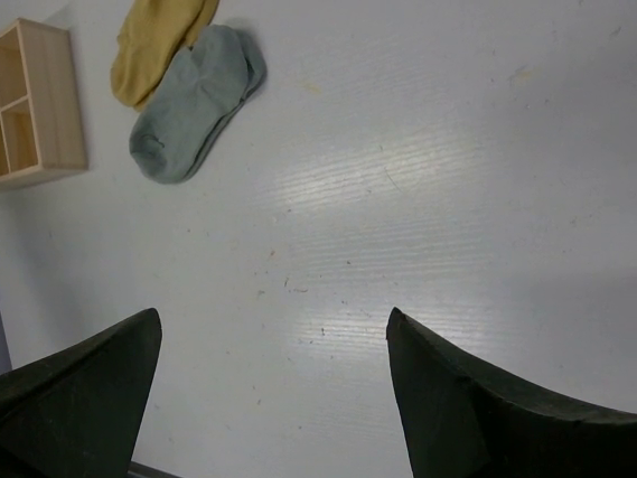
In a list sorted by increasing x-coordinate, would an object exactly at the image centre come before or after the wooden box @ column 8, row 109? after
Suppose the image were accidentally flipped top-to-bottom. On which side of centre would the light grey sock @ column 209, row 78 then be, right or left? left
